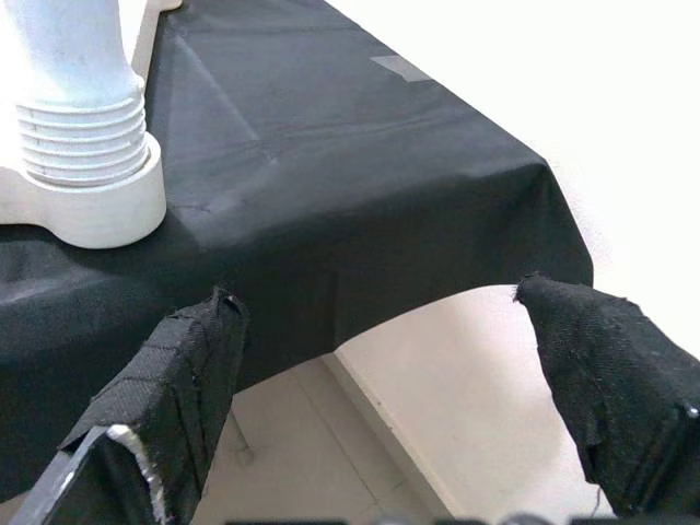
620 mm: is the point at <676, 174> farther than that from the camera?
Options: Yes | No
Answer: No
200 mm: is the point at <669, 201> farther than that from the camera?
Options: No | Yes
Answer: Yes
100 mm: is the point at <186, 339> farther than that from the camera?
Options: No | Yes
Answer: No
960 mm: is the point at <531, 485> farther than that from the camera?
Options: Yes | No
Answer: No
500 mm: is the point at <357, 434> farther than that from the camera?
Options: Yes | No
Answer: Yes
